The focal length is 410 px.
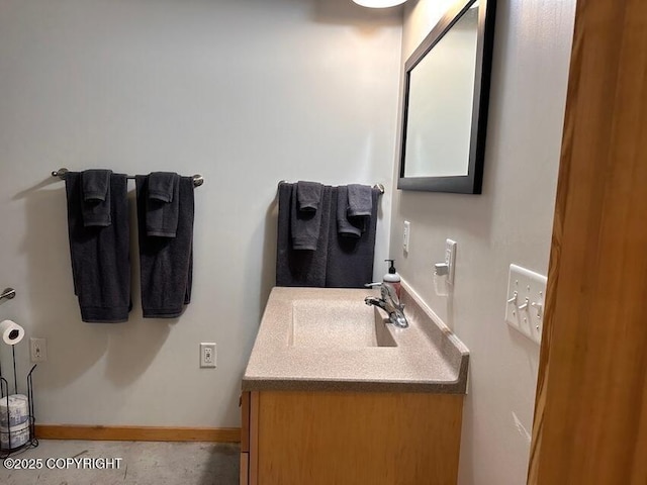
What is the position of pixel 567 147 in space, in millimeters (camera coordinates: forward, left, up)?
(445, -263, 103)

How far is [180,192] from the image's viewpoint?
1805mm

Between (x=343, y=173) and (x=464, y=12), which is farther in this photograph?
(x=343, y=173)

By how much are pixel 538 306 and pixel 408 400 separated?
16.3 inches

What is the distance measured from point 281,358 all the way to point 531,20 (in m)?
0.89

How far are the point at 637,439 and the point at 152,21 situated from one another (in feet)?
6.89

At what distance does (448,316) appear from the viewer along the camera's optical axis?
3.69ft

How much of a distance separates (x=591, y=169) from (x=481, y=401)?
0.63 m

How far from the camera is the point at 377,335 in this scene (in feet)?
5.00

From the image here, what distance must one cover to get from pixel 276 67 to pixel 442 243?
1162mm

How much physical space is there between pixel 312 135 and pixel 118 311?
1.17m

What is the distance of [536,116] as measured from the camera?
718 millimetres

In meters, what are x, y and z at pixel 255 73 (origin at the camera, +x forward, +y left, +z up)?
(1.84, 0.30, 0.76)

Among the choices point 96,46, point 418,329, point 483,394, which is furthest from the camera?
point 96,46

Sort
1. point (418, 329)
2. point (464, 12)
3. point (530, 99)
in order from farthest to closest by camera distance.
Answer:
1. point (418, 329)
2. point (464, 12)
3. point (530, 99)

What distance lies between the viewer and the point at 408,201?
160cm

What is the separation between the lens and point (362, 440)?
96cm

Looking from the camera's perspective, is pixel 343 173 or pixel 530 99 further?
pixel 343 173

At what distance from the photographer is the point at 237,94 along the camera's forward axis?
1.85 m

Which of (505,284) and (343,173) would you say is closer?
(505,284)

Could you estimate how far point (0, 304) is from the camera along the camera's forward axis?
191 centimetres

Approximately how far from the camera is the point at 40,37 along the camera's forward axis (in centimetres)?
179

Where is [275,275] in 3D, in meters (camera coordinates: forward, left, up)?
(1.93, 0.22, -0.15)
